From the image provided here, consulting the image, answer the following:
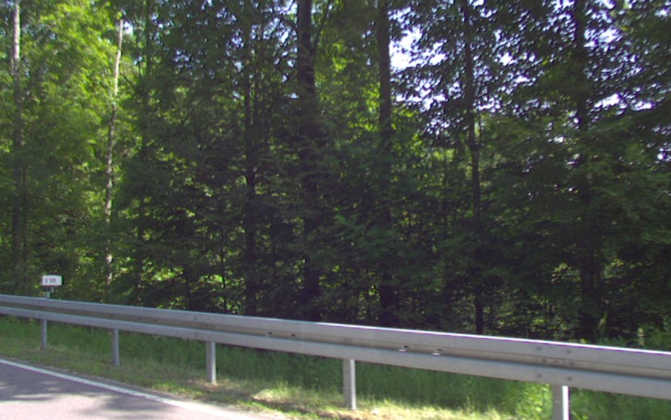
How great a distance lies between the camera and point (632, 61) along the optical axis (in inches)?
372

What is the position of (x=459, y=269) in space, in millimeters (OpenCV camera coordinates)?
(1644, 783, 9566)

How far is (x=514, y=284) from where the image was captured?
10686mm

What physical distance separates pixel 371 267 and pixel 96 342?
19.5ft

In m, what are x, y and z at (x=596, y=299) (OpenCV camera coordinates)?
(3.39, 1.15, 9.43)

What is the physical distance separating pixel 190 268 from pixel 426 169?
619 centimetres

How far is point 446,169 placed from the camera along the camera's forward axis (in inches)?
455

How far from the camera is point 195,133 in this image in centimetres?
1564

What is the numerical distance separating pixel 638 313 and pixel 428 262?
9.41ft

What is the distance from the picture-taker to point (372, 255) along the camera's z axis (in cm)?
1037

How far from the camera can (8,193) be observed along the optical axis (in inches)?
1183

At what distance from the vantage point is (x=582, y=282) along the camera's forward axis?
1029cm

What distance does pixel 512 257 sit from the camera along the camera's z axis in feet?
34.6

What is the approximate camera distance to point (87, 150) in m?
28.9

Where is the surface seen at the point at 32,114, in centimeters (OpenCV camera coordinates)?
(-1416, -436, 3206)

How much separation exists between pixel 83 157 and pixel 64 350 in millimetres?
24781

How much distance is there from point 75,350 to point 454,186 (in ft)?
23.6
